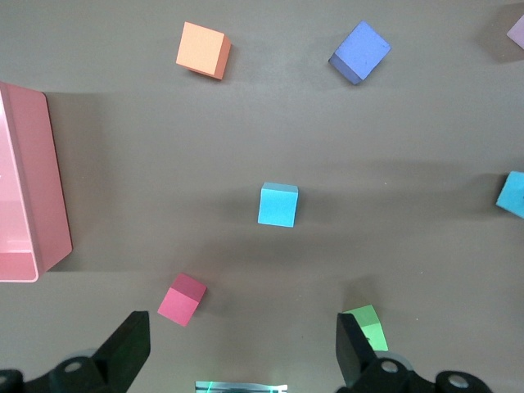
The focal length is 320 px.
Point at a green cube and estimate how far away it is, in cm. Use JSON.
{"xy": [366, 317], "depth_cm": 58.1}
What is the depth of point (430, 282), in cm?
59.5
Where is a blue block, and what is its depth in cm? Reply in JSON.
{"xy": [361, 52], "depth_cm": 45.2}
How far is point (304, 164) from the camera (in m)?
0.555
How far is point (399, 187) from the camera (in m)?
0.556
